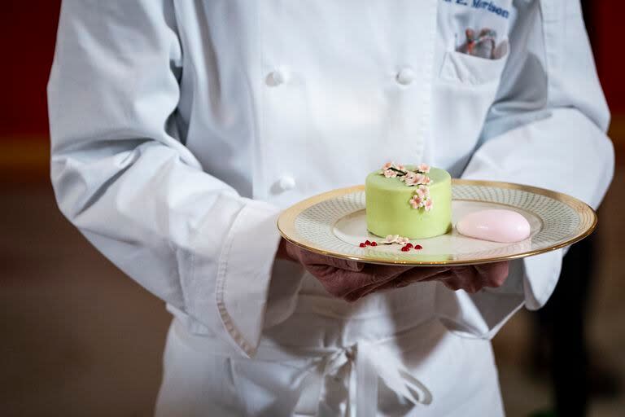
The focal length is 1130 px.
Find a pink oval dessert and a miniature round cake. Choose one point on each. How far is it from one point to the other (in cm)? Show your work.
Pink oval dessert: at (495, 226), depth ~ 97.3 cm
Miniature round cake: at (408, 201), depth ~ 102.8 cm
Difference in the image plane ~ 7.3 cm
Depth difference = 102.8 - 97.3 = 5.5 cm
Distance = sqrt(difference in the image plane**2 + depth difference**2) = sqrt(7.3**2 + 5.5**2) = 9.1 cm
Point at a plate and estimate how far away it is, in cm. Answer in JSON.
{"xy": [451, 248], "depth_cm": 98.6}
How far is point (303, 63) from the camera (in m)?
1.136
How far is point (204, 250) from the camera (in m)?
1.090
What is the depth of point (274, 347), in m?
1.167
